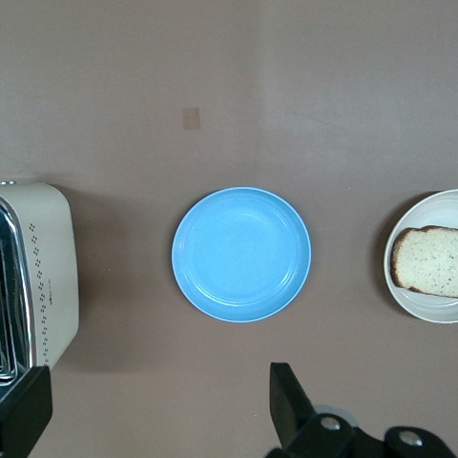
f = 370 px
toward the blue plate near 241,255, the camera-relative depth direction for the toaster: farther
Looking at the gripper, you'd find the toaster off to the left in this shot.
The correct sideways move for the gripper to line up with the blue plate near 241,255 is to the right.
